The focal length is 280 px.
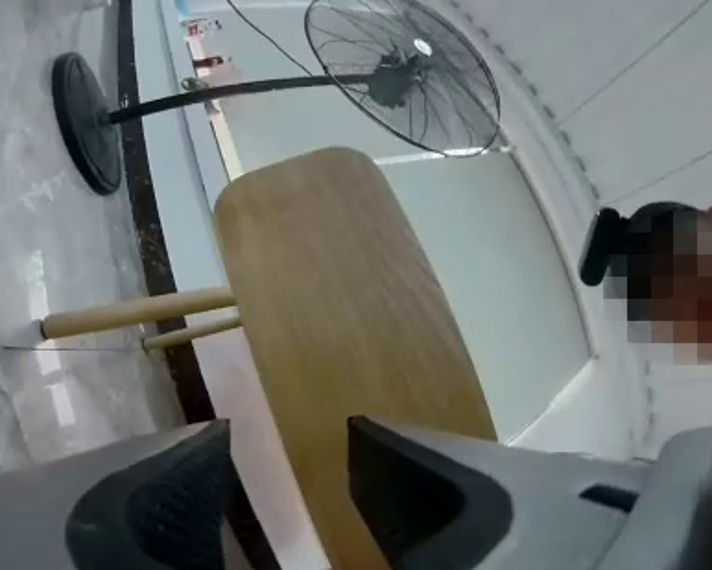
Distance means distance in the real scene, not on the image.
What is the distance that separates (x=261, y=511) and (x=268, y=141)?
5.391 feet

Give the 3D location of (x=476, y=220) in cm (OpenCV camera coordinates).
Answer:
(75.4, -39.1, 171.4)

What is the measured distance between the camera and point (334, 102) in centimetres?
154.1

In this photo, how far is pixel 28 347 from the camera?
0.187m

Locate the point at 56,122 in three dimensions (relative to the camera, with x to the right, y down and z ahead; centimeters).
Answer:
(-59.9, -35.5, 31.9)

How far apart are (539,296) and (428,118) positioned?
57.94 inches

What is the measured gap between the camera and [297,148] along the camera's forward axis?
1.363m

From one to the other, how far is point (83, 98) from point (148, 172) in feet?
1.567

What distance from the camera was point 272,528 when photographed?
0.753 meters

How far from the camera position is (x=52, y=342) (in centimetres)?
23.8

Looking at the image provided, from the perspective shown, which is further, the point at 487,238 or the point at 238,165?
the point at 487,238

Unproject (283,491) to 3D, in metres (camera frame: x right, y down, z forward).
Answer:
(-0.212, 0.706, 0.798)

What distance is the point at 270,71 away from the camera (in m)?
1.430

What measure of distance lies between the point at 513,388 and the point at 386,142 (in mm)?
1609

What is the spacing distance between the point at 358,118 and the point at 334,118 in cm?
16.0

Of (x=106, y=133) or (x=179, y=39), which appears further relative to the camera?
(x=179, y=39)

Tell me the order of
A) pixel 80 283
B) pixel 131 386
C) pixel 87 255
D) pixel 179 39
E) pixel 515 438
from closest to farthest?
pixel 80 283 < pixel 87 255 < pixel 131 386 < pixel 179 39 < pixel 515 438

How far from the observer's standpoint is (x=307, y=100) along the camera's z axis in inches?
57.88

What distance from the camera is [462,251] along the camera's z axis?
1.598 meters

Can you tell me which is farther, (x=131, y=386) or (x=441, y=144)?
(x=441, y=144)

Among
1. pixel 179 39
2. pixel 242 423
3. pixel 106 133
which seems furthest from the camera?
pixel 179 39

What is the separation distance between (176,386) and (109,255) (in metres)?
0.469

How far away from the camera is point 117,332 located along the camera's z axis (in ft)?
1.546
